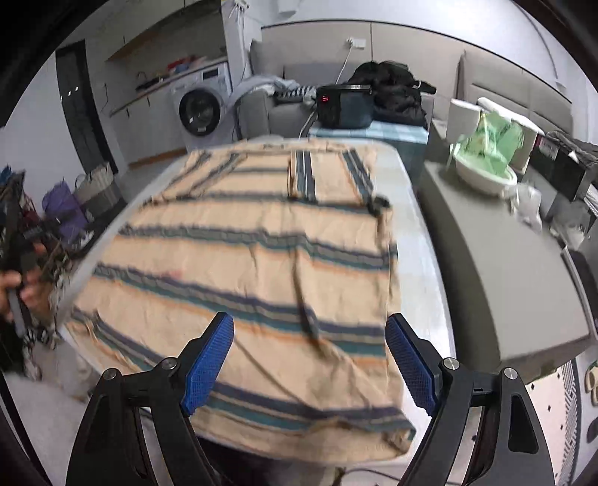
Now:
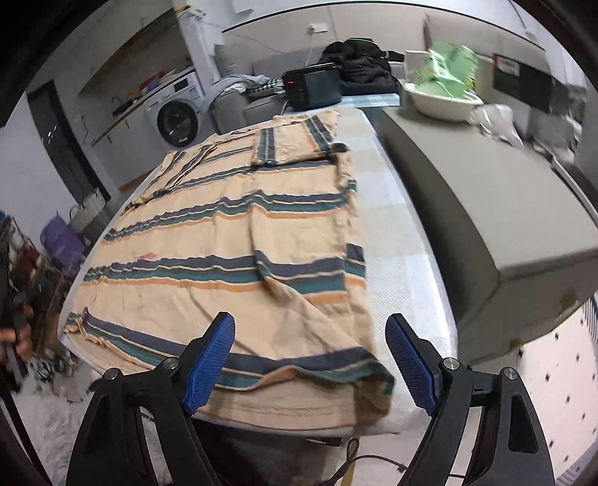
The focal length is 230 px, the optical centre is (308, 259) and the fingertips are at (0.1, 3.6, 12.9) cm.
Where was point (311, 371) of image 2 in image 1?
[353, 422]
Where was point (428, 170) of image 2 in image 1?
[458, 242]
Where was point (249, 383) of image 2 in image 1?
[296, 427]
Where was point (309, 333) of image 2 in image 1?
[354, 391]
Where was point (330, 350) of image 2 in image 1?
[370, 406]
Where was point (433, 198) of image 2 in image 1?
[455, 267]
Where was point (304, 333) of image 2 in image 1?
[349, 390]
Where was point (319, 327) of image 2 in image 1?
[362, 387]
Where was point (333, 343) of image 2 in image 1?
[372, 400]
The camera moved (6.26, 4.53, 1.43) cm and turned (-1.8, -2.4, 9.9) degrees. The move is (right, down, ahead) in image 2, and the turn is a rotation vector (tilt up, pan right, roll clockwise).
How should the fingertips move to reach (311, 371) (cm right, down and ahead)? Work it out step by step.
Match in image 1: (353, 422)
Lens distortion: too large to triangulate
Depth ~ 13.5 cm
Right of the camera ~ 0.2 cm
Down from the camera ~ 7.2 cm
Offset = (right, down, depth) - fingertips = (0.2, 7.2, 13.5) - (0.1, 3.6, 12.9) = (0.1, 3.6, 0.6) cm
Would closing now pinch that exact spot? no
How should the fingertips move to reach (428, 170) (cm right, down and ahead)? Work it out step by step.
Match in image 1: (458, 242)
Lens distortion: too large to triangulate
Depth ~ 20.5 cm
Right of the camera ~ 12.6 cm
Down from the camera ~ -9.3 cm
Offset = (right, down, depth) - fingertips = (12.6, -9.3, 20.5) - (0.1, 3.6, 12.9) = (12.5, -12.9, 7.6) cm
Would closing now pinch that exact spot? no
